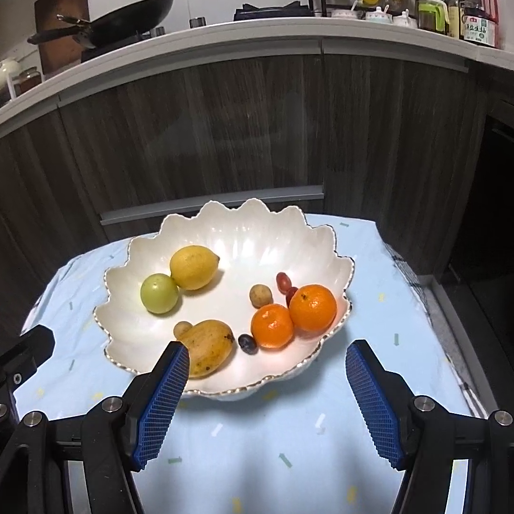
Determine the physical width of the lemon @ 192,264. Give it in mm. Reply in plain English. Measured across, the lemon @ 192,264 comes to 56 millimeters.
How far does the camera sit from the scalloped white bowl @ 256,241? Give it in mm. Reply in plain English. From the lens, the scalloped white bowl @ 256,241 is about 402 millimeters away.
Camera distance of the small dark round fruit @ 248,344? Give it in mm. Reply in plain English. In this image, the depth of the small dark round fruit @ 248,344 is roughly 291 millimeters.
